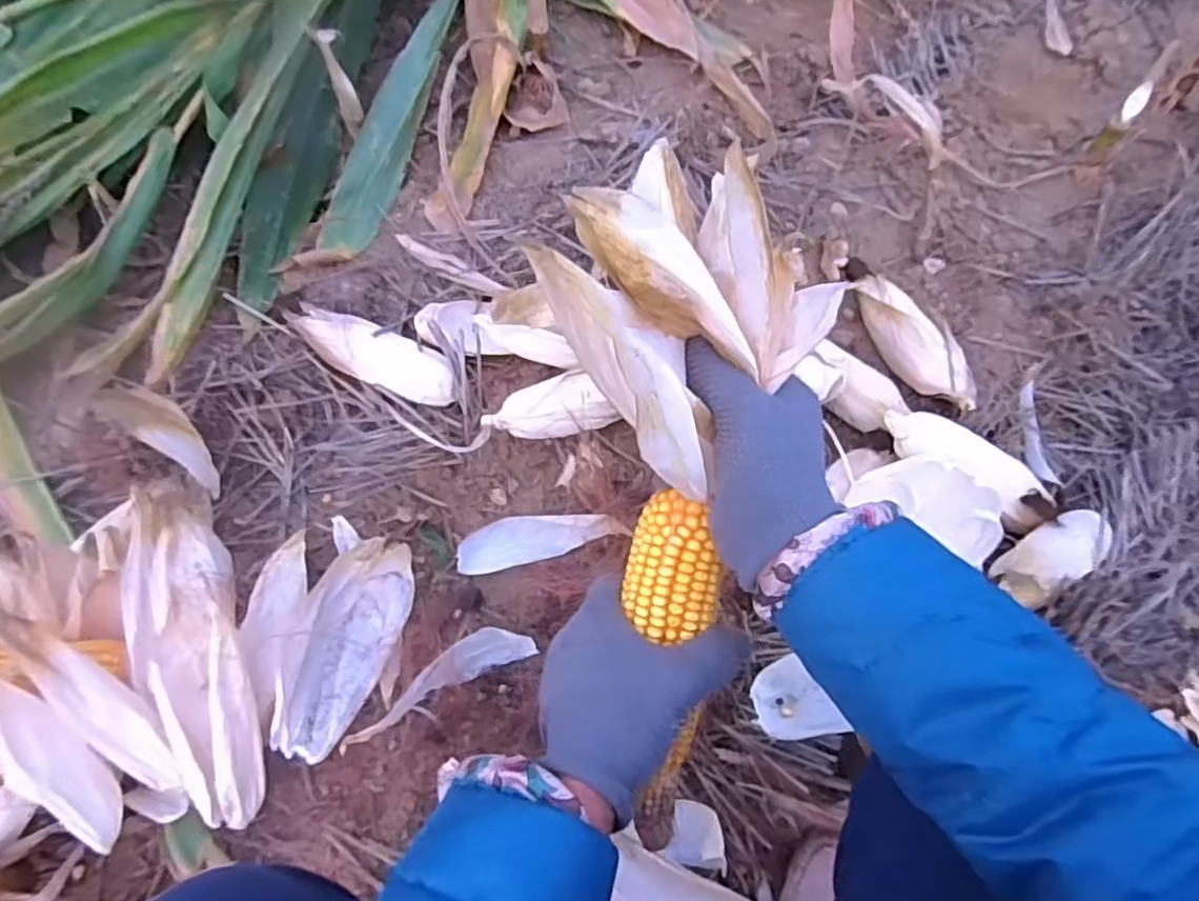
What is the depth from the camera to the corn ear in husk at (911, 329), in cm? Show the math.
Opposite edges: (841, 269), (972, 376)
Real size parallel to the image plane ≈ 21.2 cm
Size in pixels = √((972 - 841)² + (376 - 269)²) = 169 px
Focal length ≈ 690 px
Distance from the camera = focal length · real size / size in pixels = 690 · 21.2 / 169 = 86.6 cm
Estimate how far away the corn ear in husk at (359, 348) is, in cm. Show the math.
Opposite edges: (283, 315), (454, 390)
Real size parallel to the image plane ≈ 21.8 cm
Size in pixels = √((454 - 283)² + (390 - 315)²) = 187 px
Distance from the camera = focal length · real size / size in pixels = 690 · 21.8 / 187 = 80.4 cm
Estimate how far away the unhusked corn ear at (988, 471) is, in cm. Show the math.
Opposite edges: (888, 411), (1051, 520)
Real size parallel to the image plane ≈ 21.0 cm
Size in pixels = √((1051 - 888)² + (520 - 411)²) = 196 px
Distance from the camera = focal length · real size / size in pixels = 690 · 21.0 / 196 = 73.9 cm
